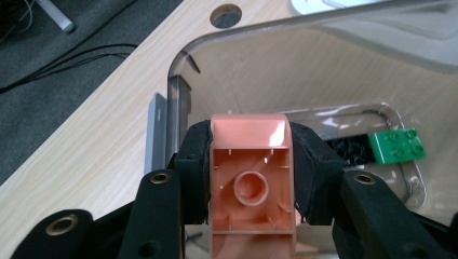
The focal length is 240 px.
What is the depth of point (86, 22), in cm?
139.9
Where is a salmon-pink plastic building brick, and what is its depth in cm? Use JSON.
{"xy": [252, 206], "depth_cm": 9.2}
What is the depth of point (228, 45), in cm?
18.5
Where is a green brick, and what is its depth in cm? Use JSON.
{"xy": [398, 148], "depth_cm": 22.5}
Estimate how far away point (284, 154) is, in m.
0.093
